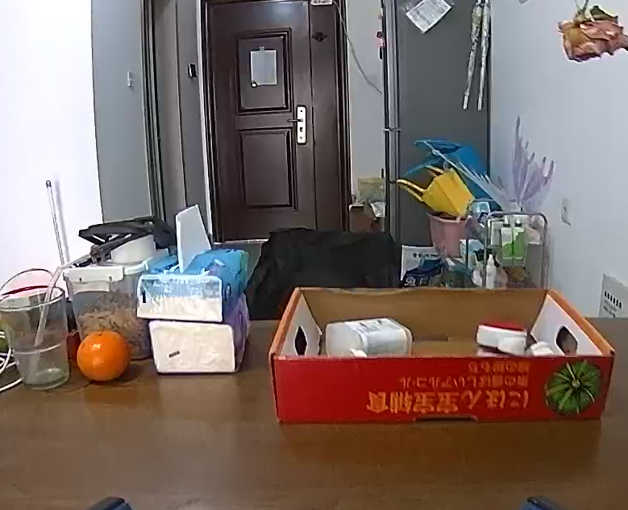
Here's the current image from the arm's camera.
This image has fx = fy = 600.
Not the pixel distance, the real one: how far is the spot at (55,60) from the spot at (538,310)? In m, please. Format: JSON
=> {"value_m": 2.80}
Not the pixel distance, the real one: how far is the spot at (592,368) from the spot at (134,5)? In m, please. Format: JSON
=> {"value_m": 3.57}
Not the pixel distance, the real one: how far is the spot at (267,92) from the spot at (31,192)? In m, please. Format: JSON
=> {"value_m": 2.54}
